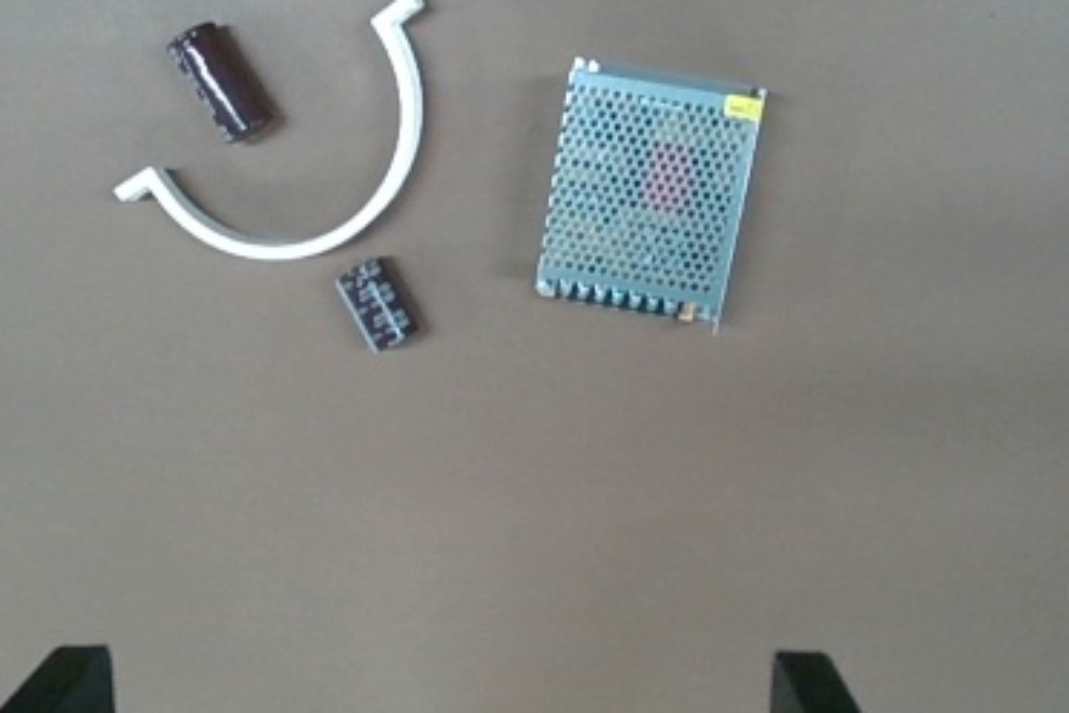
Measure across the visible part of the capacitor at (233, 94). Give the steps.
Physical span ~ 6.4 cm
Edge pixels: (188, 30), (258, 131)
Span in the image = sqrt((258 - 188)**2 + (131 - 30)**2) = 123 px
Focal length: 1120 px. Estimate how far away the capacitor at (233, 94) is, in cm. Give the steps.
Distance from the camera = focal length * physical span / span in the image = 1120 * 6.4 / 123 = 58.3 cm
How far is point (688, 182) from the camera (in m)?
0.57
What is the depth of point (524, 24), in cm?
59.8
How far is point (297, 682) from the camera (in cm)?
68.8
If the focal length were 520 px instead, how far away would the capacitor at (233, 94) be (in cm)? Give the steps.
Distance from the camera = focal length * physical span / span in the image = 520 * 6.4 / 123 = 27.1 cm
